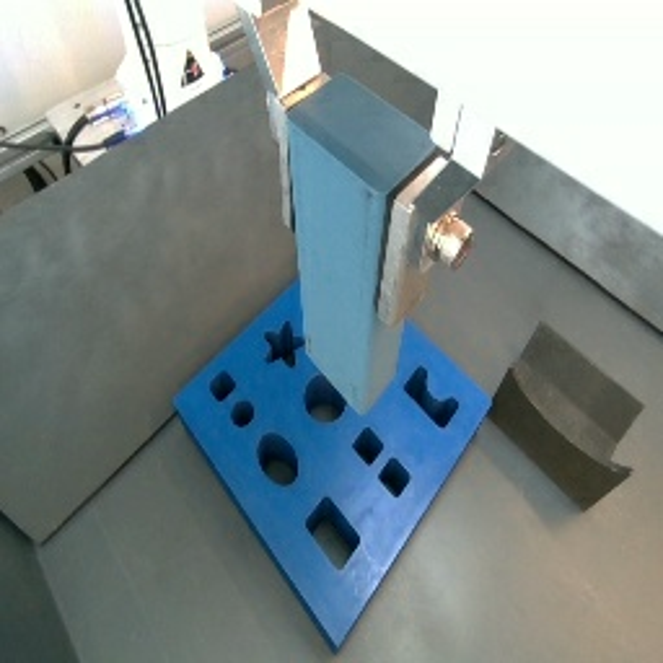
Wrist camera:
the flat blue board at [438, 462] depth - 37.6 cm
